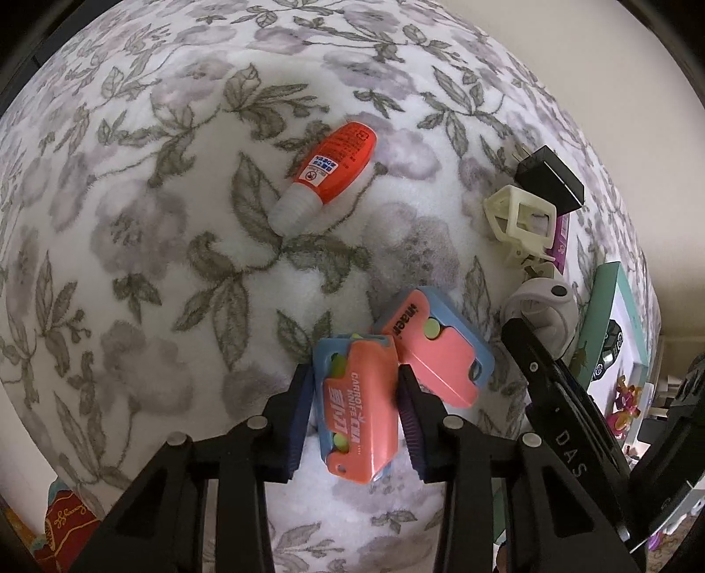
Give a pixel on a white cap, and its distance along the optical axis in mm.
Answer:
(295, 210), 120 mm

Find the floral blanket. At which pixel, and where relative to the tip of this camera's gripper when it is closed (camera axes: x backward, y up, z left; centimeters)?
(176, 264), offset (1.3, 5.5, 9.0)

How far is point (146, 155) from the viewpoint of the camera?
11.2cm

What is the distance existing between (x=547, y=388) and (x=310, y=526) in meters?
0.156

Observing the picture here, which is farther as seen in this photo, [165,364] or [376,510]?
[376,510]

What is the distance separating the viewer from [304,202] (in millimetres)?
120

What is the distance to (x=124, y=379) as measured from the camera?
106 millimetres

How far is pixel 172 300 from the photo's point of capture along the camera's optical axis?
116 millimetres

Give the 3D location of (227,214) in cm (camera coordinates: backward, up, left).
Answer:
(-12.5, 4.6, 6.4)

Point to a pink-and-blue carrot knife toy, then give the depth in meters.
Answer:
[359, 418], 0.101 meters

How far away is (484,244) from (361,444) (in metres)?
0.142

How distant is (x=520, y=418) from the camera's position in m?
0.165

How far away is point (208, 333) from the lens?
0.395 ft

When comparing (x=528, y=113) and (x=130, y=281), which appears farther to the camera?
(x=528, y=113)

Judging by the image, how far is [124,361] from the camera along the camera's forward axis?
10.7cm

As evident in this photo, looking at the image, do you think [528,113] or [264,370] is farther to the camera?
[528,113]

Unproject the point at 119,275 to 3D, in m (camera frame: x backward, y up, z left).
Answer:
(-0.108, 0.015, 0.128)

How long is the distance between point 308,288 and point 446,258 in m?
0.083

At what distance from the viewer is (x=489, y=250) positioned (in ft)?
0.533

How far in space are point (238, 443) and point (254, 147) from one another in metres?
0.146
